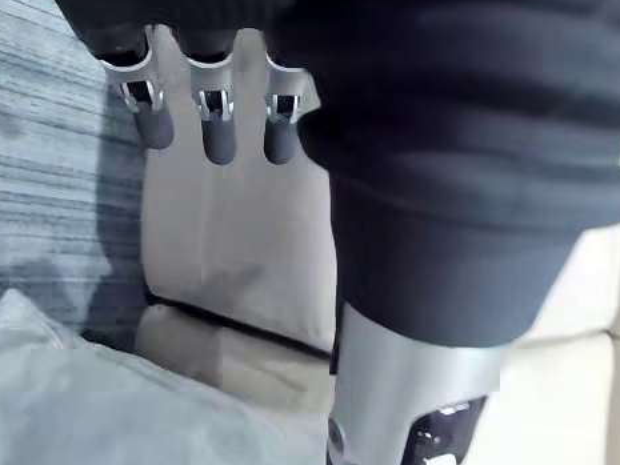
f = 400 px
Input: Can you tell how far the surface at 488,284 is from the camera? In inches, please. Leave out the unit.
Output: 2.6
Input: Would you say the surface at 342,416 or the surface at 464,208 is farther from the camera?
Output: surface at 342,416
Input: Give the depth of the surface at 370,456 relative to the camera. In inches, please. Leave out the unit.
Output: 3.3
Input: Where along the depth axis is the surface at 394,381, counting from the camera? In inches, please. Leave out the unit.
Output: 3.1
Input: What's the camera depth reading for the surface at 350,100? In inches, please. Leave out the unit.
Output: 2.5
